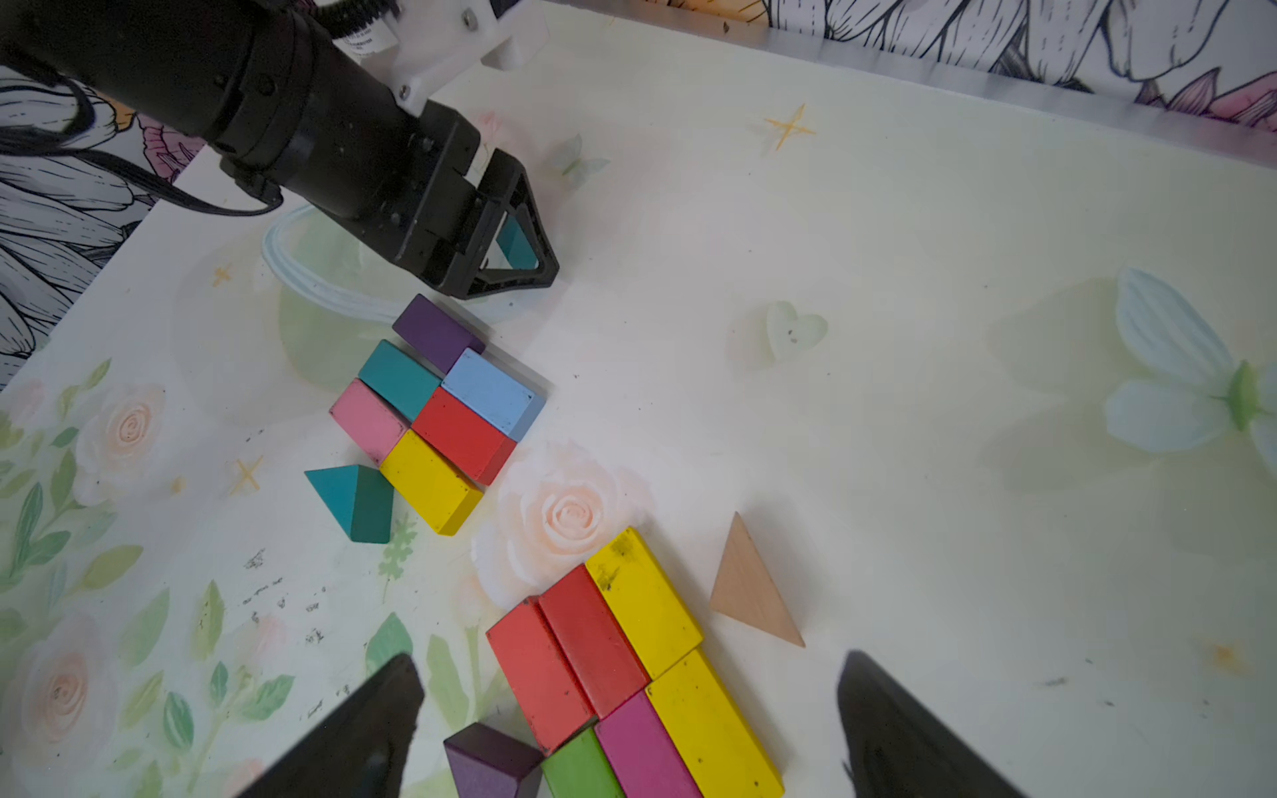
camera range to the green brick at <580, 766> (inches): 7.9
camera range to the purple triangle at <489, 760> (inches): 7.8
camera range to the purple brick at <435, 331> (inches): 11.3
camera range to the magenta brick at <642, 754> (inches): 7.7
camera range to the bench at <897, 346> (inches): 9.2
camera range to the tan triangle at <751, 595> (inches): 7.5
